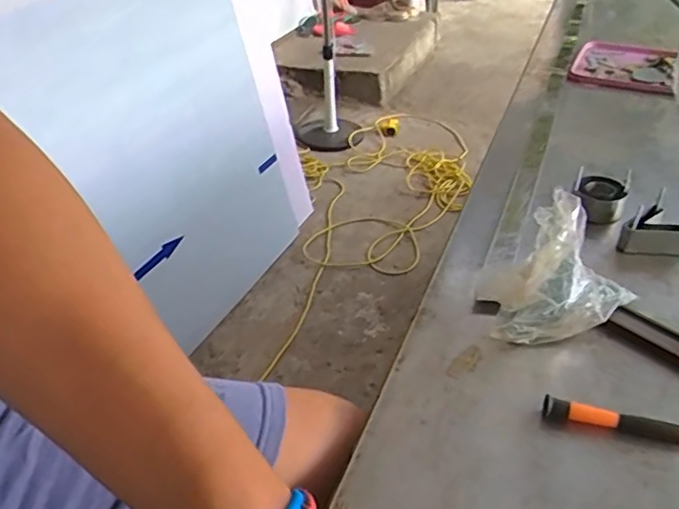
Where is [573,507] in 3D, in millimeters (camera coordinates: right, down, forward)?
(144, 155, 369)

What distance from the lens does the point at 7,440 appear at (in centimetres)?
37.0

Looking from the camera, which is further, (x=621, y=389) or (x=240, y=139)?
(x=240, y=139)

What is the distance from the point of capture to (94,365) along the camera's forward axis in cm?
25.8

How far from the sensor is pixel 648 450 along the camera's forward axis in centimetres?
39.9

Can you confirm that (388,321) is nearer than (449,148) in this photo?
Yes

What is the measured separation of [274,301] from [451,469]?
1379mm

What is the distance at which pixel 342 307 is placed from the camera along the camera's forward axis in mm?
1720

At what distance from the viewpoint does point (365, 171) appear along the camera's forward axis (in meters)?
2.354

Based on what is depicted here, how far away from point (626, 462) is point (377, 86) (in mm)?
2606

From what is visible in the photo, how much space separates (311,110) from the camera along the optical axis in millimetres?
2680

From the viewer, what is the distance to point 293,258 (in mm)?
1896

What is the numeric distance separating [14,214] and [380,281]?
1.551 meters

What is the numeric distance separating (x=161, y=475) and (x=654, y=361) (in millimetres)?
384

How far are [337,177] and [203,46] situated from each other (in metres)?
0.778

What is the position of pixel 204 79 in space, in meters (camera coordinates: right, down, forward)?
(-0.372, -0.485, 1.733)

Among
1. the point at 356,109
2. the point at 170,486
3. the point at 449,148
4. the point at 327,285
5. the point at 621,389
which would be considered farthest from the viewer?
the point at 356,109

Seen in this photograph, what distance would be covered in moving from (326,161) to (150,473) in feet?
7.291

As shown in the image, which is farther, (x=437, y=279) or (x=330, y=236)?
(x=330, y=236)

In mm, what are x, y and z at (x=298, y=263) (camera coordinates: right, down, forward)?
(-121, 27, 1875)

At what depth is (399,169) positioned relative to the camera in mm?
2437

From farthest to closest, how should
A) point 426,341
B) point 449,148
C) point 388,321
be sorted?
1. point 449,148
2. point 388,321
3. point 426,341

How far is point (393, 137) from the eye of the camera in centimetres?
254.2
